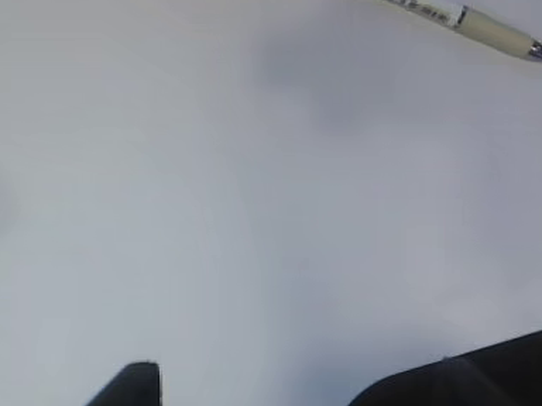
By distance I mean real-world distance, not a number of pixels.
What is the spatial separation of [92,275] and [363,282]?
131 millimetres

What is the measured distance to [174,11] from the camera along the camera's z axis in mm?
338

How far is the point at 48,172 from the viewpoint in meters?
0.33

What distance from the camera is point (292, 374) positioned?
33.8cm

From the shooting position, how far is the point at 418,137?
13.72 inches

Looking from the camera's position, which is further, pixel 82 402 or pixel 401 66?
pixel 401 66

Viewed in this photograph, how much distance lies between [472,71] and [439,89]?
0.76 inches

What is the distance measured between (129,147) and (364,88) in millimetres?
119

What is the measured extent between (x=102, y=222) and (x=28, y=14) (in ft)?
0.34

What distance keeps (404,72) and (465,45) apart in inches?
1.36

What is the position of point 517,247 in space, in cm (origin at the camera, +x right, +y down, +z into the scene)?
(12.6, 2.3, 35.2)

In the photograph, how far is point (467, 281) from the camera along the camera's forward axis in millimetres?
348

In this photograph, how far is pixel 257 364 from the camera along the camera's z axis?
1.103ft

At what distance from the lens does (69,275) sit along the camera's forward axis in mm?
329

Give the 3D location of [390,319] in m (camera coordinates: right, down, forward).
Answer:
(0.060, 0.058, 0.344)

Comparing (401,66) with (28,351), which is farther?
(401,66)

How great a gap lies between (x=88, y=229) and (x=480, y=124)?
0.20m

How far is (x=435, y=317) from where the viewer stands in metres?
0.35

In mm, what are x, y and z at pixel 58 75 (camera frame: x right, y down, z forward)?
(-100, -60, 331)

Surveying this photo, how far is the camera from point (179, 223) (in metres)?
0.34
